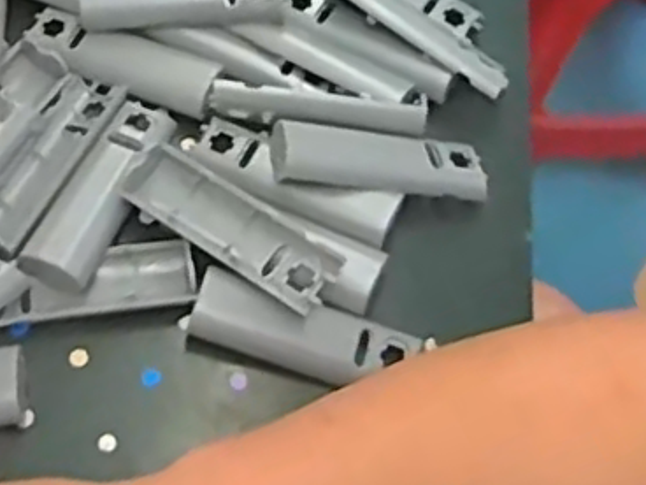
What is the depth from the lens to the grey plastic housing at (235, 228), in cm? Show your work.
Edge pixels: (128, 172), (320, 300)
Real size across the line of sight ≈ 10.4 cm
Apparent size = √((320 - 128)² + (300 - 172)²) = 231 px
Focal length ≈ 980 px
Depth = focal length · real size / apparent size = 980 · 10.4 / 231 = 44.1 cm
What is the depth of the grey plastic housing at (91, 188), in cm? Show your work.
Edge pixels: (146, 106), (45, 284)
Real size across the line of sight ≈ 9.6 cm
Apparent size = √((146 - 45)² + (284 - 106)²) = 205 px
Depth = focal length · real size / apparent size = 980 · 9.6 / 205 = 45.9 cm
